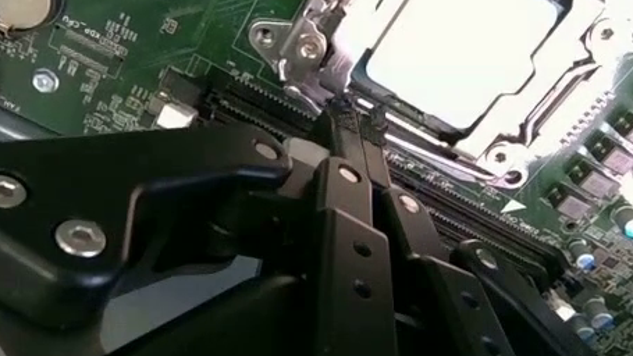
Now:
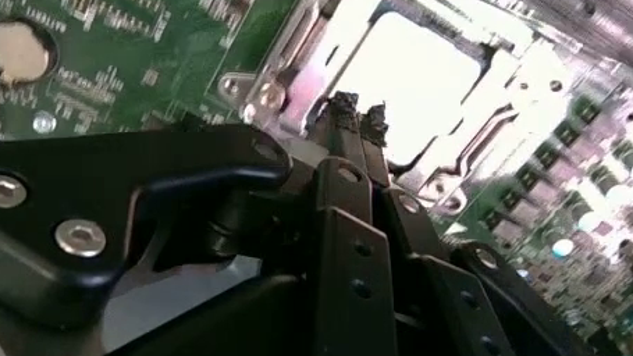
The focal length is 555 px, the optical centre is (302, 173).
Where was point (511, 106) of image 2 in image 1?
[589, 59]
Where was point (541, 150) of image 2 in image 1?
[617, 114]
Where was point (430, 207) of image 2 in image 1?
[487, 181]
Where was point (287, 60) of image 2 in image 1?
[331, 3]
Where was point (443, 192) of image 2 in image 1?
[503, 163]
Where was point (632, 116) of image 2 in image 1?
out of view
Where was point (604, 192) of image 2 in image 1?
out of view
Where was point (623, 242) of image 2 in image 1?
out of view
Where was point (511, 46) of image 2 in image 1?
out of view
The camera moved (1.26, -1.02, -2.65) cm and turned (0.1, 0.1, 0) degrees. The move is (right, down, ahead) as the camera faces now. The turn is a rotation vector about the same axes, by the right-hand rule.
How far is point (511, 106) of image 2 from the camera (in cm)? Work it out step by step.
In image 1: (589, 59)
Lens distortion: small
Without the rotation = (589, 59) rotated by (-0.1, -0.1, 0) degrees = (588, 60)
Parallax in x = 588 - 511 = 77 px
Pixels from centre = 588 - 302 = 286 px
Depth = (focal length × move right - pixels from centre × move ahead) / parallax = (555 × 1.26 - 286 × (-2.65)) / 77 = (699.3 - (-757.9)) / 77 = 1457.2 / 77 = 18.9 cm
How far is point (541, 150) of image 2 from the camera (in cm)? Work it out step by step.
In image 1: (617, 114)
Lens distortion: small
Without the rotation = (617, 114) rotated by (-0.1, -0.1, 0) degrees = (616, 115)
Parallax in x = 616 - 541 = 75 px
Pixels from centre = 616 - 302 = 314 px
Depth = (focal length × move right - pixels from centre × move ahead) / parallax = (555 × 1.26 - 314 × (-2.65)) / 75 = (699.3 - (-832.1)) / 75 = 1531.4 / 75 = 20.4 cm
